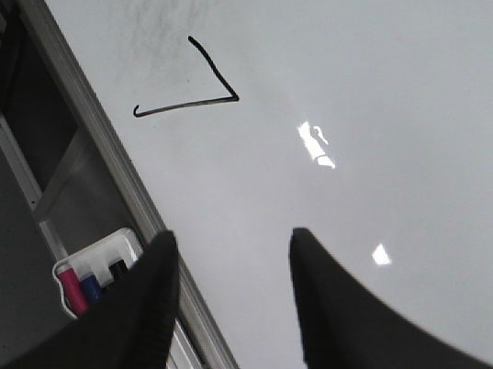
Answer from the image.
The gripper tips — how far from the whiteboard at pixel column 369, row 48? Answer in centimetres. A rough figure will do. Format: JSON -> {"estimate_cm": 21}
